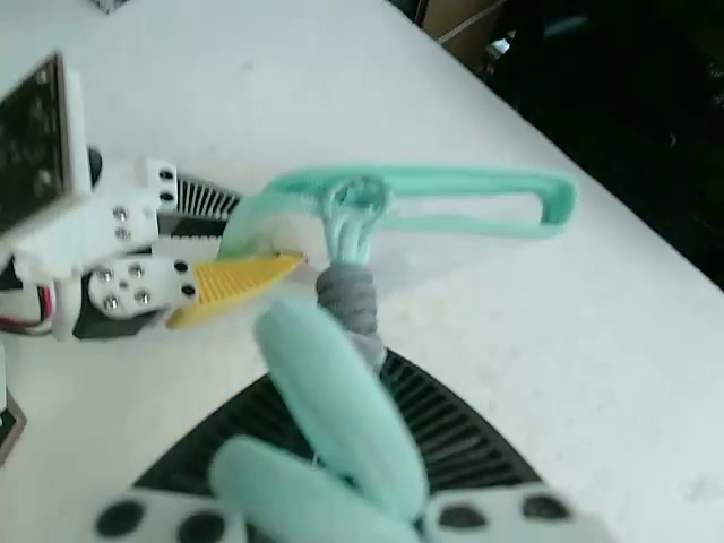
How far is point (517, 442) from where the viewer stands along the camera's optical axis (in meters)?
0.377

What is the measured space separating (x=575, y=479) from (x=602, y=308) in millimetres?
155

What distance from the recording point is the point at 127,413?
1.038ft

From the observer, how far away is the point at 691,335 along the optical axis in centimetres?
47.0

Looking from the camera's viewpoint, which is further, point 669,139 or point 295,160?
point 669,139

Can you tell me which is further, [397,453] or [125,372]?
[125,372]

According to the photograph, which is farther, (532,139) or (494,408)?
(532,139)

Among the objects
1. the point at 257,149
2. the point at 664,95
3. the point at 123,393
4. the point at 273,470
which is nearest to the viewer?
the point at 273,470

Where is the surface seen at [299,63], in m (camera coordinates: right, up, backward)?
(-0.072, 0.202, -0.498)

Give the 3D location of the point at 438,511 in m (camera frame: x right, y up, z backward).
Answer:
(0.010, -0.037, -0.079)

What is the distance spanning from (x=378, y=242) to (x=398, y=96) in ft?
0.583

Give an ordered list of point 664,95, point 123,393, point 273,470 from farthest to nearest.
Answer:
point 664,95
point 123,393
point 273,470

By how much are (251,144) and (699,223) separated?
1.838ft

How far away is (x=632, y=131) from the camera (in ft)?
2.124

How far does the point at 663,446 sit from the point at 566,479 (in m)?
0.097

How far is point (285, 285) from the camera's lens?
0.379 meters

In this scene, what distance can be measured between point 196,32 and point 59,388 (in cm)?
34.1

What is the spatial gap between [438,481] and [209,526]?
3.7 cm

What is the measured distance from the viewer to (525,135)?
53.9 centimetres

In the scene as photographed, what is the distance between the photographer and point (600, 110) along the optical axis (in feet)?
2.181

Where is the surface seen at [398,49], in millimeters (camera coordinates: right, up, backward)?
(28, 239, -549)

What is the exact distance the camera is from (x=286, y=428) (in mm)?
102

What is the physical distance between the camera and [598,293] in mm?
464
